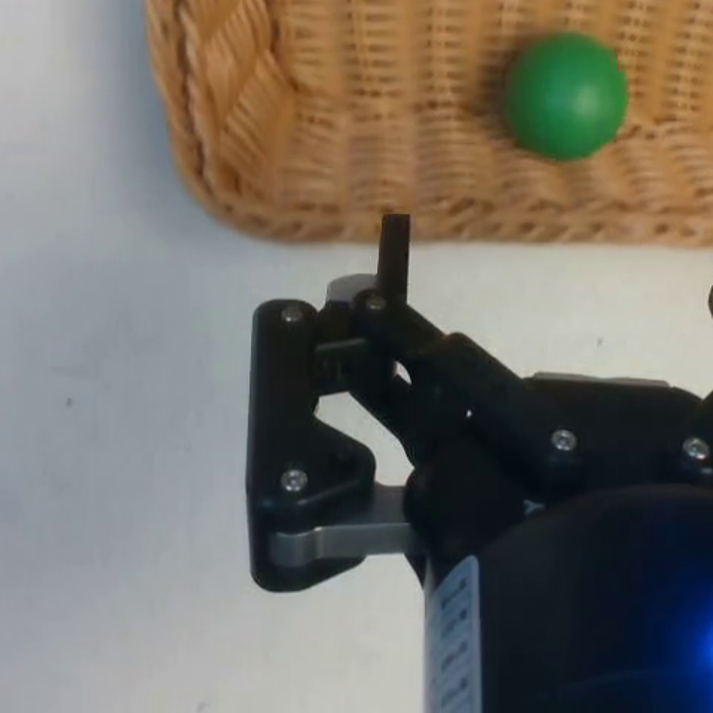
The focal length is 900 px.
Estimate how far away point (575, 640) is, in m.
0.105
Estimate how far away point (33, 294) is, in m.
0.369
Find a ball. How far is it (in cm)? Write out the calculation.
Location: (565, 88)
Edges: (565, 33), (565, 159)
Size in pixels = 159 - 33 = 126 px
True size ≈ 4.3 cm
Distance from the camera = focal length * true size / size in pixels = 900 * 4.3 / 126 = 30.7 cm
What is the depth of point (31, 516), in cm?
43.2
